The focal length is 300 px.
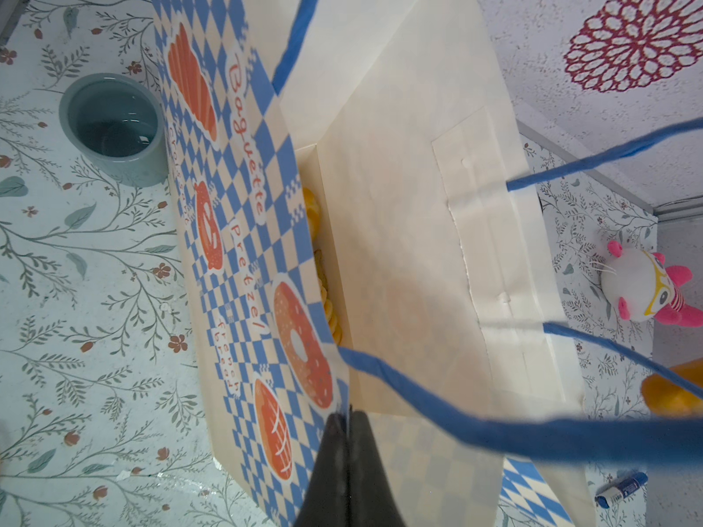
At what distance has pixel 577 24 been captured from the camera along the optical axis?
0.408m

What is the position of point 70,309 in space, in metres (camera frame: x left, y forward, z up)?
(0.283, 0.295, -0.043)

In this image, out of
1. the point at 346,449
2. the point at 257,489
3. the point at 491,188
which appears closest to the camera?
the point at 346,449

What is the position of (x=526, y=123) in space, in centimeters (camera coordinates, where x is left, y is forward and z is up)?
(-33.9, 56.7, 25.4)

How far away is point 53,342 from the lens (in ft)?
0.944

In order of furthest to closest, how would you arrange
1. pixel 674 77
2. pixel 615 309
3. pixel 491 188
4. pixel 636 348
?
pixel 636 348, pixel 615 309, pixel 674 77, pixel 491 188

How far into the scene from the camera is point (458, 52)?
0.147m

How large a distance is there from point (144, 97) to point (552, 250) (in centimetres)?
64.6

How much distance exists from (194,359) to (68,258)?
15.7 centimetres

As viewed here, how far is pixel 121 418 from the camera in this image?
0.989 ft

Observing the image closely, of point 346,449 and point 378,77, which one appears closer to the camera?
point 346,449

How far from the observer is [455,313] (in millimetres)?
187

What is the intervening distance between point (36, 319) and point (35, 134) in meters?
0.176

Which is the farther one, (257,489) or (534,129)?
(534,129)

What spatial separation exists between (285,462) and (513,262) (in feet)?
0.469

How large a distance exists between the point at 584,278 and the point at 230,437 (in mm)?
657

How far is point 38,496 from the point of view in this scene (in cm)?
27.4

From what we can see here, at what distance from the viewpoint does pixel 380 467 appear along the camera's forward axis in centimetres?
6.7

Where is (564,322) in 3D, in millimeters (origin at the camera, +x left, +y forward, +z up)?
(-105, 146, -27)

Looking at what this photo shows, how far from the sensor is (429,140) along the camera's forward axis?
180mm

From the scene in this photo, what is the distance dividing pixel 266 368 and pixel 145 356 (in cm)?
26.1

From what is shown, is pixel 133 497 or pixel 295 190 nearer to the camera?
pixel 295 190

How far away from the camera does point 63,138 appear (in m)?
0.305
